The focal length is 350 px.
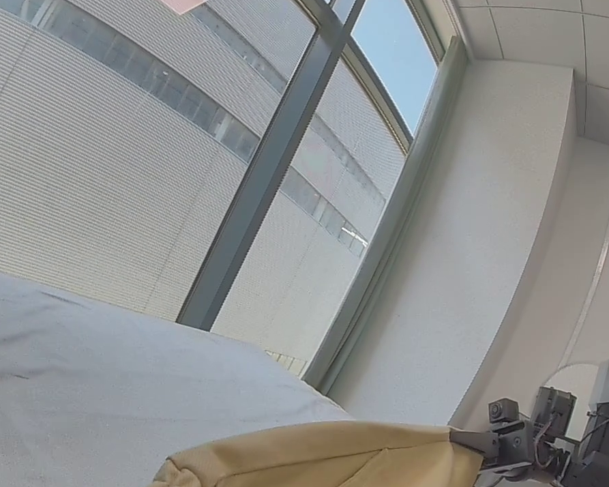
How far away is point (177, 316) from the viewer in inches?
60.61

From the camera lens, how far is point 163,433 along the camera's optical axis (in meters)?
0.486

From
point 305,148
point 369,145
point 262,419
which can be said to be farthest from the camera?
point 369,145

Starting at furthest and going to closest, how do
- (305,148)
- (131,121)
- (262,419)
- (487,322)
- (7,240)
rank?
(487,322) > (305,148) > (131,121) > (7,240) > (262,419)

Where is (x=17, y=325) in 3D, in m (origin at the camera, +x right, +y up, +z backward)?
(-0.570, -0.146, -0.543)

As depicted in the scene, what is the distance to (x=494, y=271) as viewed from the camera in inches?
83.58

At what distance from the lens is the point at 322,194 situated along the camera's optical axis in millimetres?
1996

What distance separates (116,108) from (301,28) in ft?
3.535

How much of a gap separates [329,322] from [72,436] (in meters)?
2.101

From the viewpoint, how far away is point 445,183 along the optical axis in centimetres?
245.2

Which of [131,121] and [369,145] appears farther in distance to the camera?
[369,145]

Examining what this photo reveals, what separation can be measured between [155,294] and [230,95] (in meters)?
0.924

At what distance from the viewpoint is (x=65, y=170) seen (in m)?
1.014

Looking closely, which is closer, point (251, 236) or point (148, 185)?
point (148, 185)

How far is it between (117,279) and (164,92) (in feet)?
2.472

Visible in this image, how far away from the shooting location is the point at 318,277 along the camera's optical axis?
84.55 inches

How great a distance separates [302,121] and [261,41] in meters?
0.409

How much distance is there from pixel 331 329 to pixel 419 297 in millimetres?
590

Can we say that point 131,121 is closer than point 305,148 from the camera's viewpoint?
Yes

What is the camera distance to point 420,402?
1981 mm

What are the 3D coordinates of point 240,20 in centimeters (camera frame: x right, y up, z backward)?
(-21.8, 97.3, -144.8)

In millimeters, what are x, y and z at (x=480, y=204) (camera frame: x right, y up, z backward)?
(1127, 269, -2301)

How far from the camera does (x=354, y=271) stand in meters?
2.402
